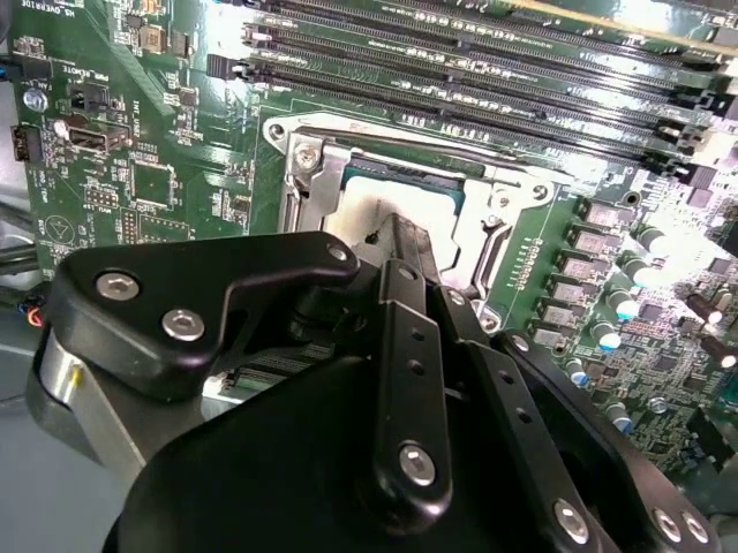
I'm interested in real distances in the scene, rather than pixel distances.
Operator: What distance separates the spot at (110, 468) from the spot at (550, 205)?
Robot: Roughly 0.151 metres.
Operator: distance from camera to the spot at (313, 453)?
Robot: Roughly 0.068 metres.
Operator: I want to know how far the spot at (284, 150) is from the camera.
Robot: Roughly 0.162 metres.
